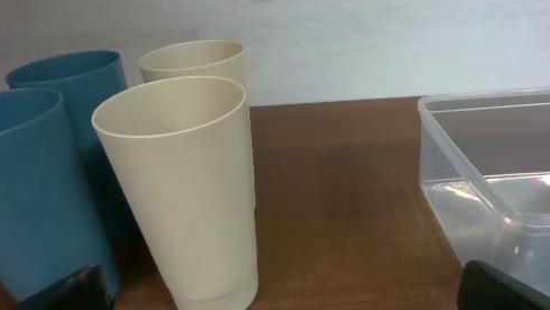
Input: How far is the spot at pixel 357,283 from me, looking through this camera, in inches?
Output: 12 inches
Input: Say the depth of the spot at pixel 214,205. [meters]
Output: 0.22 meters
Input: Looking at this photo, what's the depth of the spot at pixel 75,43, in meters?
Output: 0.60 meters
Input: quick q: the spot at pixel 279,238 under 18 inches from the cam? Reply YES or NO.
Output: YES
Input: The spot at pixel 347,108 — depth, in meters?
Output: 0.60 meters
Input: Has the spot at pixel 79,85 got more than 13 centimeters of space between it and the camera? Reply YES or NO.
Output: YES
